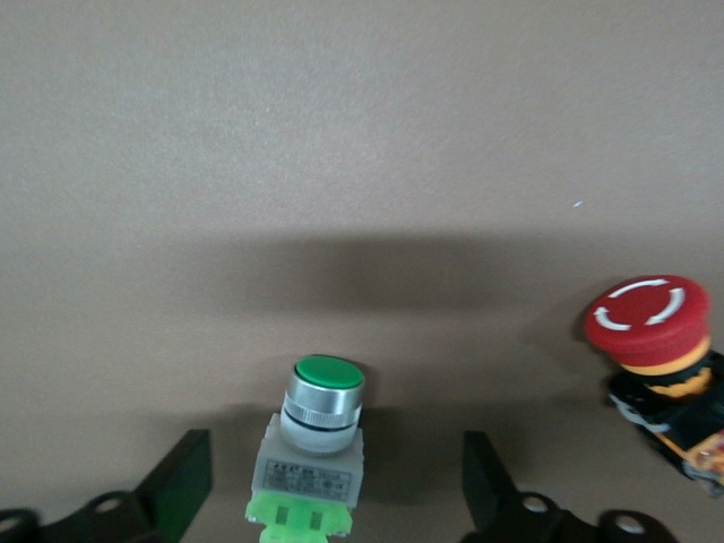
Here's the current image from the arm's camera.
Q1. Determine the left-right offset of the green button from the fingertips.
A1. left: 0.3 cm

